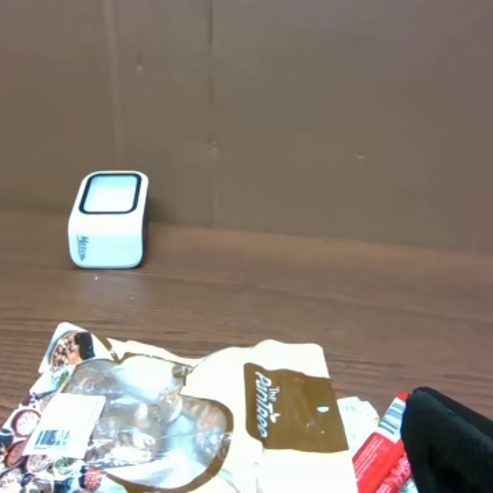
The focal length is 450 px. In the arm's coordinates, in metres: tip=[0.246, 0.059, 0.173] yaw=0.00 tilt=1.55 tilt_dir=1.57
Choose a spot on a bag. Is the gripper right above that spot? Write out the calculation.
Bag: pixel (170, 416)
Where the gripper would land: below the image
Error right in the image ~ -0.019 m
Error up in the image ~ 0.150 m
Image right, in the arm's axes = (cos(yaw), sin(yaw)) = (cos(0.00), sin(0.00)) = (1.000, 0.000)
Image up, in the arm's axes = (-sin(yaw), cos(yaw)) = (0.000, 1.000)
Move = error right * image right + error up * image up = -0.019 * (1.000, 0.000) + 0.150 * (0.000, 1.000) = (-0.019, 0.150) m
New position = tip + move = (0.246, 0.059) + (-0.019, 0.150) = (0.227, 0.209) m
Distance to move = sqrt((-0.019)**2 + 0.150**2) = 0.151 m
Lined up (within 0.02 m)? 0.151 >= 0.02, so no
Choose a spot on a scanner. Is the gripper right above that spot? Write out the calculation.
Scanner: pixel (110, 221)
Where the gripper would land: below the image
Error right in the image ~ -0.102 m
Error up in the image ~ 0.414 m
Image right, in the arm's axes = (cos(yaw), sin(yaw)) = (cos(0.00), sin(0.00)) = (1.000, 0.000)
Image up, in the arm's axes = (-sin(yaw), cos(yaw)) = (0.000, 1.000)
Move = error right * image right + error up * image up = -0.102 * (1.000, 0.000) + 0.414 * (0.000, 1.000) = (-0.102, 0.414) m
New position = tip + move = (0.246, 0.059) + (-0.102, 0.414) = (0.144, 0.473) m
Distance to move = sqrt((-0.102)**2 + 0.414**2) = 0.426 m
Lined up (within 0.02 m)? 0.426 >= 0.02, so no
